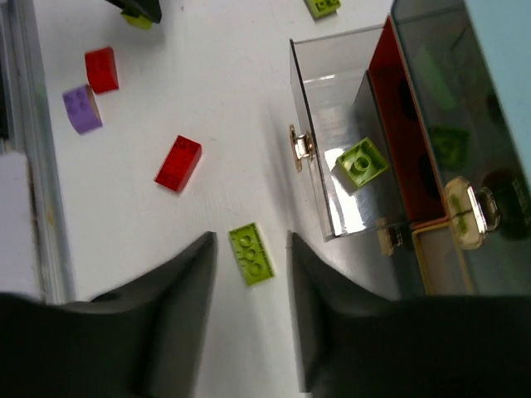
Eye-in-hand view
<question>Would cropping away the left half of the photo leave the part of the drawer seen at (467, 132) in it?</question>
<answer>yes</answer>
<question>From the wrist camera's view, which side of the red lego seen at (174, 174) faces away from the gripper: right or left?</question>
<answer>left</answer>
<question>Where would you grab the red lego seen at (174, 174), its right or left side, to pull it out toward the nearest side edge of the image?</question>
<answer>left</answer>
<question>Would swinging the camera right bring the drawer seen at (467, 132) closer to the middle of the image?</question>
<answer>yes</answer>
